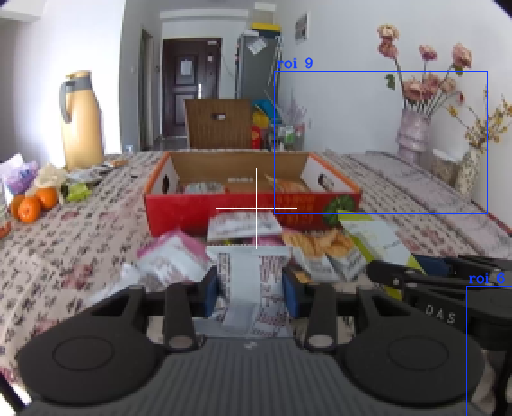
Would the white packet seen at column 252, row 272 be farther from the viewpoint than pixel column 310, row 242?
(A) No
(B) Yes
(A) No
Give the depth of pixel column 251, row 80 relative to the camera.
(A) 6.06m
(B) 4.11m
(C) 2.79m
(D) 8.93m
(C) 2.79m
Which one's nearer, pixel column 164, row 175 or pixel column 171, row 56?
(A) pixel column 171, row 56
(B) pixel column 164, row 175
(B) pixel column 164, row 175
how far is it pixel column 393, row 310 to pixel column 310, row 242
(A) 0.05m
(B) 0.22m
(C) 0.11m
(B) 0.22m
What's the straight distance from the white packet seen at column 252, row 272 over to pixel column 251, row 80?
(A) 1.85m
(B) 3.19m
(B) 3.19m
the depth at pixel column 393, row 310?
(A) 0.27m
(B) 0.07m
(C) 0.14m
(B) 0.07m
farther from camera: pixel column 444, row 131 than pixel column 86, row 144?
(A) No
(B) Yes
(B) Yes
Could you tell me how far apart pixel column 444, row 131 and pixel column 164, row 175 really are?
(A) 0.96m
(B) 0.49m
(A) 0.96m
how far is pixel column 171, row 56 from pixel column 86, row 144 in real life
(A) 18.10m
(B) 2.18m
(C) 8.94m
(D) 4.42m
(D) 4.42m
